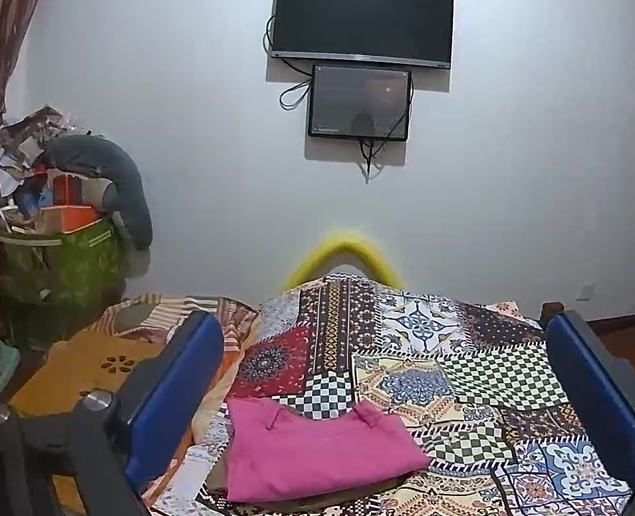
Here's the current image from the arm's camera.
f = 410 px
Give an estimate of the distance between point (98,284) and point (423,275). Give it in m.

1.40

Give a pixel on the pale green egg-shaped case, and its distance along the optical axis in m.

Not in view.

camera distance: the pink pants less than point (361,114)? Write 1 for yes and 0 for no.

1

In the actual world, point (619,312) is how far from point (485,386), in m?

1.81

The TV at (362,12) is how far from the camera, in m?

1.40

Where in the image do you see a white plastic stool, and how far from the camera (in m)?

Can't see any white plastic stool.

